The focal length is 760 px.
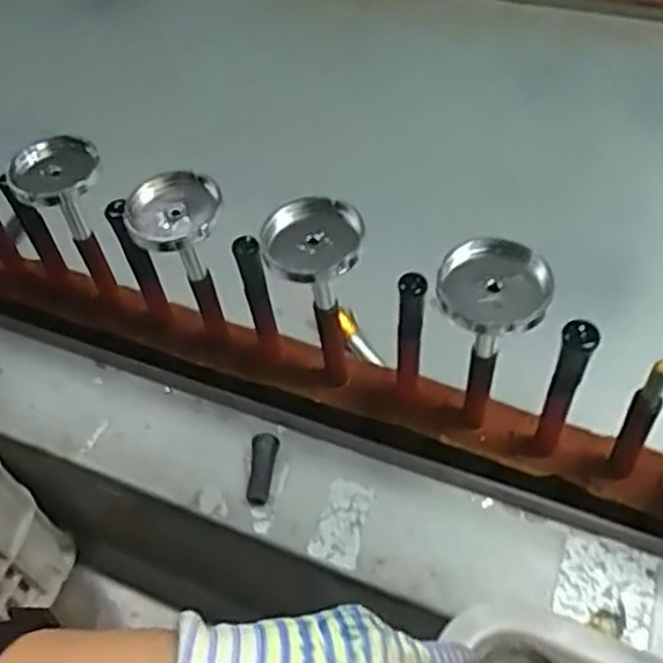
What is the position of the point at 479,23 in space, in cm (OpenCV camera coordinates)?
(22.0, -45.8, 109.4)

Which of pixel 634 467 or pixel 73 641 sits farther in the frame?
pixel 634 467

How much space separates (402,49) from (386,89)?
0.091 meters

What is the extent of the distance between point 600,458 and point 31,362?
1.552 feet

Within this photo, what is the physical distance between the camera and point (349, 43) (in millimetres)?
1215

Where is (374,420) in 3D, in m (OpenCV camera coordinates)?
(0.033, 0.066, 0.585)

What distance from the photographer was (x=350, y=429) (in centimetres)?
59.1

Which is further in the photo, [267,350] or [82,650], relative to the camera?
[267,350]

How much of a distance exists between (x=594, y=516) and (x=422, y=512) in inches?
4.57

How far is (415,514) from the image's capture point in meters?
0.556

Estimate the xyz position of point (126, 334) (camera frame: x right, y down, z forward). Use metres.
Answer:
(-0.176, 0.002, 0.652)

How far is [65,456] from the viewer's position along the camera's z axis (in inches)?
24.03

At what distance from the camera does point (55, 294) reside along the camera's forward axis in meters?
0.676

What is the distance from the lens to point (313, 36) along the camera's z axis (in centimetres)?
120.8

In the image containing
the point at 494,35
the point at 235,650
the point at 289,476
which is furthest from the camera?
the point at 494,35

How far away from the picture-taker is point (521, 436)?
1.851 feet

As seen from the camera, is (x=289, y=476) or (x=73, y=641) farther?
(x=289, y=476)

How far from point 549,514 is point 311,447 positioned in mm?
178

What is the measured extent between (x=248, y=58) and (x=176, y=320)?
0.741 meters

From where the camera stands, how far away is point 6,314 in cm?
67.9

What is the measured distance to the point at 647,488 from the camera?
0.535 meters

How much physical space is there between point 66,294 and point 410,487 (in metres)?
0.345

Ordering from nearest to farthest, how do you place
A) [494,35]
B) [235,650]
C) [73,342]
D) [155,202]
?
[235,650] → [155,202] → [73,342] → [494,35]
